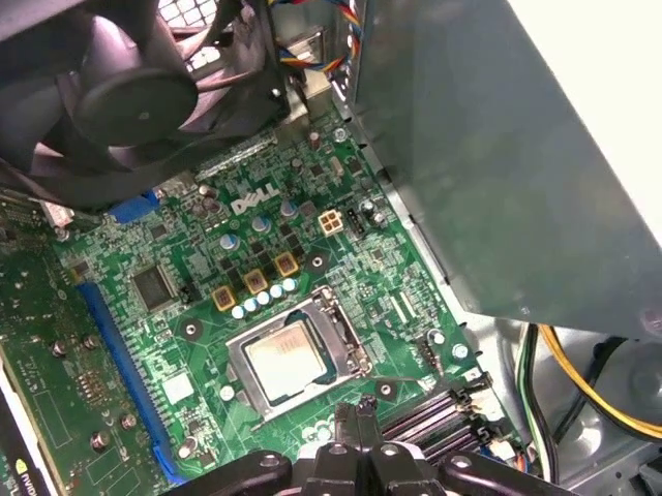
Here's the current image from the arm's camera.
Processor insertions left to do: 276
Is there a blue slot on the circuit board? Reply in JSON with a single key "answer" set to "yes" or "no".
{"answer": "yes"}
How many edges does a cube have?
Twelve edges
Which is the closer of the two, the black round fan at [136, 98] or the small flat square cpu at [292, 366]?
Going with the black round fan.
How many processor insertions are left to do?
There are 276 processor insertions left to do.
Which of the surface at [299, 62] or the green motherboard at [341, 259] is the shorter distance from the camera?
The nearer one is the surface at [299, 62].
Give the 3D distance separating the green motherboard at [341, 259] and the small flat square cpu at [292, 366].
About 6 cm.
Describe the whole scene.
The view looks down into an open desktop computer with a green Dell circuit board. A black fan is at the upper left, a large grey metal box is at the right, and a bare processor sits in its frame near the middle. Coloured cables run along the right side, and part of a dark gripper shows at the bottom.
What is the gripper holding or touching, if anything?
The gripper does not appear to be holding anything.
